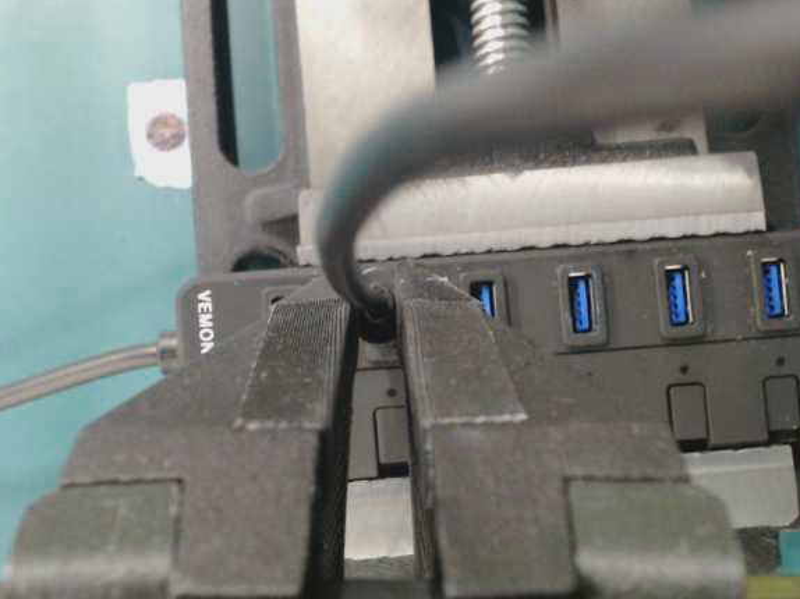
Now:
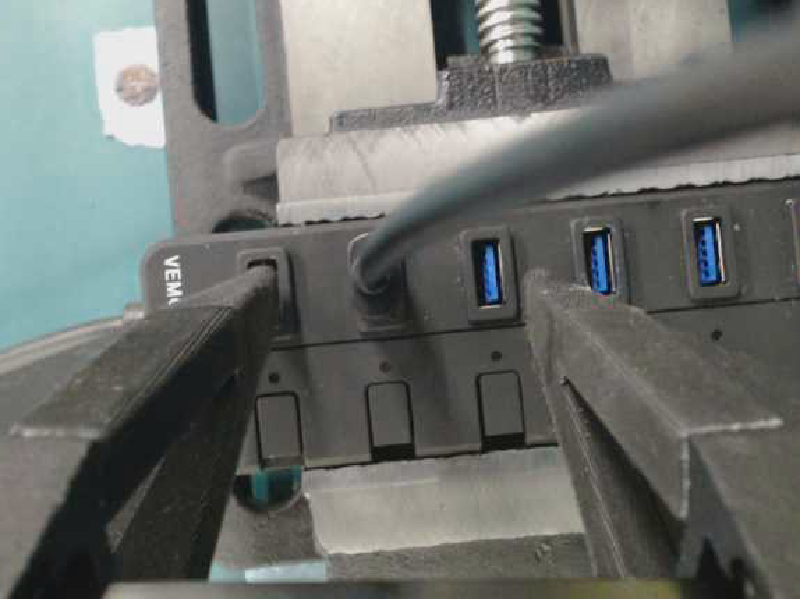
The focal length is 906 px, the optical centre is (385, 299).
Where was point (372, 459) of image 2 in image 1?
[378, 474]
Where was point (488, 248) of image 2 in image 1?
[484, 289]
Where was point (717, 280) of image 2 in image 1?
[685, 321]
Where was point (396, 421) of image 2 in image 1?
[398, 441]
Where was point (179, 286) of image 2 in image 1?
[210, 318]
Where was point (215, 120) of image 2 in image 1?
[237, 165]
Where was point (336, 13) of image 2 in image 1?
[351, 74]
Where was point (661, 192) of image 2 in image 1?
[637, 243]
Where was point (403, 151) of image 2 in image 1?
[410, 202]
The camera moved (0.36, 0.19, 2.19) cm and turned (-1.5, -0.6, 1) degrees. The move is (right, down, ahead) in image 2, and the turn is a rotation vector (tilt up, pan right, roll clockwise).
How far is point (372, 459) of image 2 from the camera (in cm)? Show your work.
Match in image 1: (378, 474)
Lens distortion: small
With the camera's turn undone = (378, 474) rotated by (1.5, 0.6, -1) degrees = (390, 450)
Shift in x = 390 - 372 = 18 px
Pixels from centre = 390 - 385 = 5 px
Depth = (focal length · move right - pixels from centre · move ahead) / shift = (906 · 0.36 - 5 · 2.19) / 18 = (326.16 - 10.95) / 18 = 315.21 / 18 = 17.5 cm
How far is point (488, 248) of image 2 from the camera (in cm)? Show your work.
Match in image 1: (484, 289)
Lens distortion: small
With the camera's turn undone = (484, 289) rotated by (1.5, 0.6, -1) degrees = (493, 263)
Shift in y = 263 - 248 = 15 px
Pixels from centre = 263 - 299 = -36 px
Depth = (focal length · move down - pixels from centre · move ahead) / shift = (906 · 0.19 - (-36) · 2.19) / 15 = (172.14 - (-78.84)) / 15 = 250.98 / 15 = 16.7 cm
